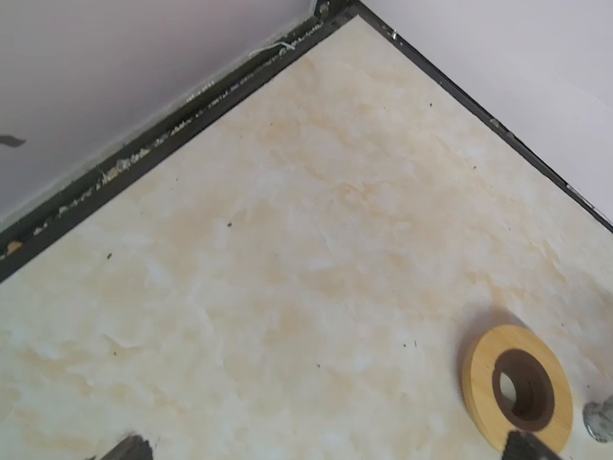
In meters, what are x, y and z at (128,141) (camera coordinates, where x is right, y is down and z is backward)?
(-0.164, -0.076, -0.359)

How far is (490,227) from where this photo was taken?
0.39 meters

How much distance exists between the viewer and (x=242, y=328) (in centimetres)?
28.8

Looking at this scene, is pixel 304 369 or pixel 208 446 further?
pixel 304 369

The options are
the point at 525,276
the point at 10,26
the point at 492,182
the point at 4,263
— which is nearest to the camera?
the point at 10,26

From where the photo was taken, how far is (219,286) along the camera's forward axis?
29.8 cm

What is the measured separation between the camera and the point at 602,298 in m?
0.39

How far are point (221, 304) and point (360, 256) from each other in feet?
0.42

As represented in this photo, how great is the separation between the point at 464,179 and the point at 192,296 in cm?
30.9

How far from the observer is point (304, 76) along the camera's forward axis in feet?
1.36

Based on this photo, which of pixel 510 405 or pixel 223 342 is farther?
pixel 510 405

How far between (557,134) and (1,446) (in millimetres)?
594

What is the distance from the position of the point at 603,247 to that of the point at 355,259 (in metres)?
0.32

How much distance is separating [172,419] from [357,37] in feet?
1.41

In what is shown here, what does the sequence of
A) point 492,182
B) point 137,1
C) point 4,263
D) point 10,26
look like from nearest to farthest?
point 10,26 < point 4,263 < point 137,1 < point 492,182

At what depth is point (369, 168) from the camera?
386mm

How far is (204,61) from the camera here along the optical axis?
393mm

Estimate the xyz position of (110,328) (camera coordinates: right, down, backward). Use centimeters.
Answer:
(-13.7, 6.5, -26.7)

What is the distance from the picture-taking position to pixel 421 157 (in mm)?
409

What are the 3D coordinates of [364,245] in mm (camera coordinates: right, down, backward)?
(55, 14, -346)

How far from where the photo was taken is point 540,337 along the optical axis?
35.2cm

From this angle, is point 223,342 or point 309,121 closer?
point 223,342

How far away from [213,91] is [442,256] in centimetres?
28.1
